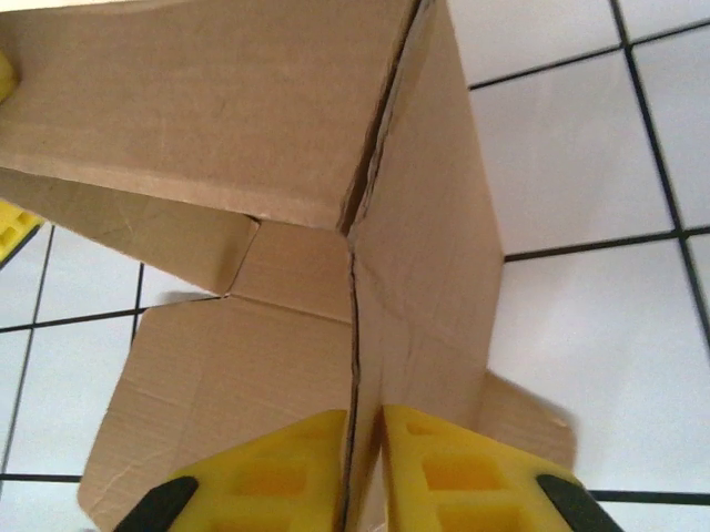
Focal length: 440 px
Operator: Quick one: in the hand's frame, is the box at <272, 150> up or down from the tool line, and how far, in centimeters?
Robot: up: 5.5
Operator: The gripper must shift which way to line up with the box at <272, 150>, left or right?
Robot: left
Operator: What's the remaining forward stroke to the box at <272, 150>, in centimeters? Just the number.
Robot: 1.8
